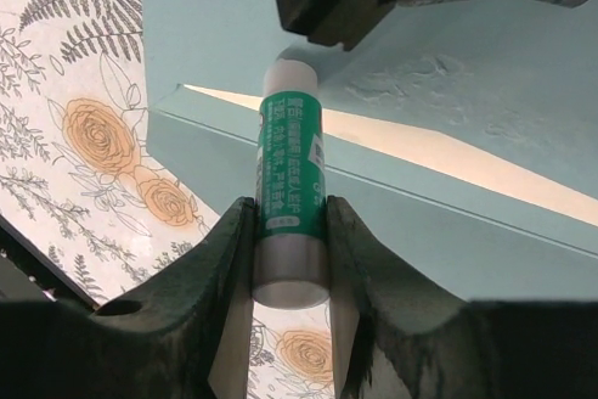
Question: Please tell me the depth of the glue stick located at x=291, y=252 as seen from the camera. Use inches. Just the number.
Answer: 5.0

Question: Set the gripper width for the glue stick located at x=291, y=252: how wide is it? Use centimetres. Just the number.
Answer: 1.7

